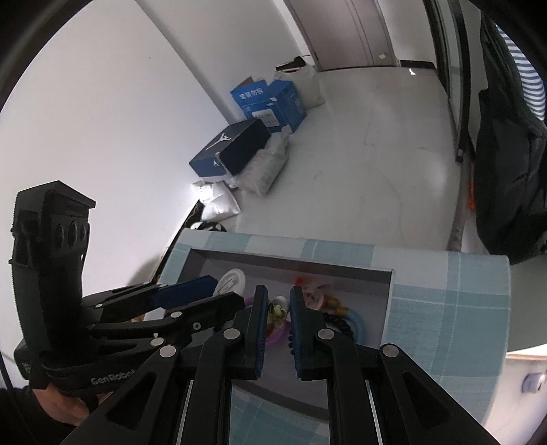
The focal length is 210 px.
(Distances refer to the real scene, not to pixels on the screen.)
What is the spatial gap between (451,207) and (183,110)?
123.4 centimetres

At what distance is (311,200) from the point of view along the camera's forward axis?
82.0 cm

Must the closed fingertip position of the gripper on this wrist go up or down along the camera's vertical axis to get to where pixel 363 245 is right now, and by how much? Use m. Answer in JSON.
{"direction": "up", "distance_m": 0.029}

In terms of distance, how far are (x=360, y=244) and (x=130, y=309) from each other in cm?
21.0

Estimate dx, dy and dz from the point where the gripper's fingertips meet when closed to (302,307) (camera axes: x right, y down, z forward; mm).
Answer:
(10, -3, -32)

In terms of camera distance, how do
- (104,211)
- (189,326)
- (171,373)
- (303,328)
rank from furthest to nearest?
(104,211) > (189,326) > (303,328) > (171,373)

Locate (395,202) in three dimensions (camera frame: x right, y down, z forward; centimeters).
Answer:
(41.2, -12.6, 66.1)

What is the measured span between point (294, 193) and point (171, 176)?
596 mm

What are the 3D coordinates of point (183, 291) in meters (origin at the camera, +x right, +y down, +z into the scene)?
(-0.078, 0.044, 0.155)

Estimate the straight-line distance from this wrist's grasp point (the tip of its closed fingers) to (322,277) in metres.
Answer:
0.040

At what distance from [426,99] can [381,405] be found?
1.541 m

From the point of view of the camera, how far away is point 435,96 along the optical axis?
854 mm

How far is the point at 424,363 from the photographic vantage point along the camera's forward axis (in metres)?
0.113

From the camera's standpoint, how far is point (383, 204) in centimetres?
68.1

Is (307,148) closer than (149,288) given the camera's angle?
No

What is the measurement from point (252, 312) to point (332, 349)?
0.129 feet

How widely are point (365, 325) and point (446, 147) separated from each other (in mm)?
977

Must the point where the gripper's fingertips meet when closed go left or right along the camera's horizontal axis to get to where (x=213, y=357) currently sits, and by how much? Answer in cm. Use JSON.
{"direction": "left", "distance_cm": 2.4}

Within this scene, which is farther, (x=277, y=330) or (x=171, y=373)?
(x=277, y=330)

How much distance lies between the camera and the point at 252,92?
96.0cm

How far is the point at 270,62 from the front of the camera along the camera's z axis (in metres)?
1.218

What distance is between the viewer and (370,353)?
68 mm

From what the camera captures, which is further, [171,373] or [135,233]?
[135,233]

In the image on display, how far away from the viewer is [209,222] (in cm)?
87.9

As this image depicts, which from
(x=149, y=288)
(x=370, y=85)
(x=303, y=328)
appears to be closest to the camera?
(x=303, y=328)

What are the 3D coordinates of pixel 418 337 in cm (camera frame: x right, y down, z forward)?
(11.1, 7.9, 12.7)

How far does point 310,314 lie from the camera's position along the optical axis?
0.093 metres
